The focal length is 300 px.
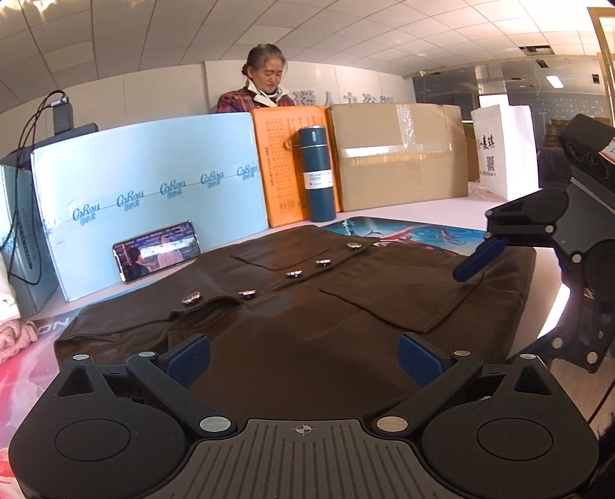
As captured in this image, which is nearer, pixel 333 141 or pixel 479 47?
pixel 333 141

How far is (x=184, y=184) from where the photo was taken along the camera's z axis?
531 mm

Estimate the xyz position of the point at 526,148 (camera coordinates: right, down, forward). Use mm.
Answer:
(572, -273, 604)

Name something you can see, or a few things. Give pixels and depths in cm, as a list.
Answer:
- phone (157, 249): 49.2 cm
- pale blue box (150, 195): 48.9 cm
- blue flask (316, 172): 65.7 cm

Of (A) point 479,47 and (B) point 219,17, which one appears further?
(A) point 479,47

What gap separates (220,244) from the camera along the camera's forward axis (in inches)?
23.76

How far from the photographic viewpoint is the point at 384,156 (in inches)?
28.95

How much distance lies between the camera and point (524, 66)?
345.3 centimetres

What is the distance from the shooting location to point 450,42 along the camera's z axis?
3373mm

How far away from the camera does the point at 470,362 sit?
0.087 metres

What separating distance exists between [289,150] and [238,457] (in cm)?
69.4

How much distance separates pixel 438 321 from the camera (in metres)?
0.208

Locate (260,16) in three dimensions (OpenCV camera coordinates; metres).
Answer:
(-0.510, -2.570, 2.556)

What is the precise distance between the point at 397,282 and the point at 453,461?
0.256m

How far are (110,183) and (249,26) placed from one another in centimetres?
343.1

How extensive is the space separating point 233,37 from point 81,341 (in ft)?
12.853

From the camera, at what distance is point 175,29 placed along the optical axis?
2.365 m

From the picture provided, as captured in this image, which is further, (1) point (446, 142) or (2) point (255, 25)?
(2) point (255, 25)
